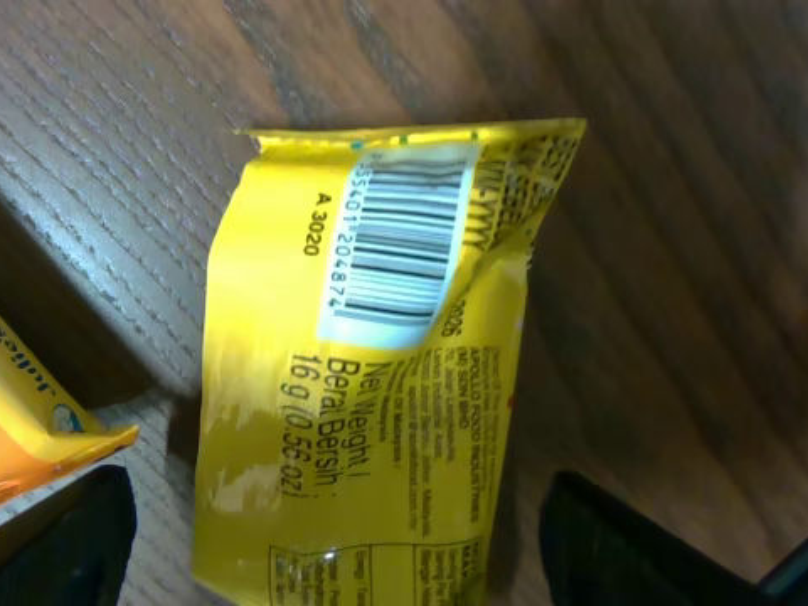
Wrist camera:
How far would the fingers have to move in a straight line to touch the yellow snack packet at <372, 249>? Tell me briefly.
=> The distance separating the yellow snack packet at <372, 249> from the fingertips is 4.7 cm.
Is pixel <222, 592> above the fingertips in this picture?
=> No.
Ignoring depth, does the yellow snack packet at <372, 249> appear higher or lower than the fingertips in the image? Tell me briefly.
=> The yellow snack packet at <372, 249> is higher in the image.
